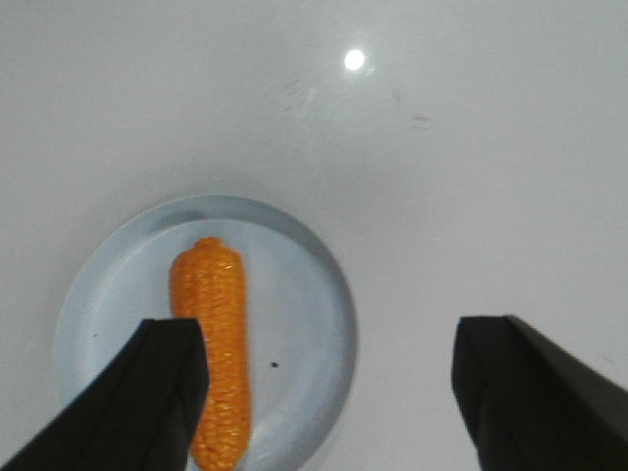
**Question:** The corn near column 211, row 326 — depth? (in centimetres)
**Answer:** Approximately 28.7 centimeters.

**Question:** The plate near column 311, row 326 — depth? (in centimetres)
**Answer:** Approximately 33.0 centimeters.

**Question:** The point at column 329, row 419 — depth? (in centimetres)
**Answer:** Approximately 32.3 centimeters.

**Question:** The point at column 77, row 177 — depth? (in centimetres)
**Answer:** Approximately 34.2 centimeters.

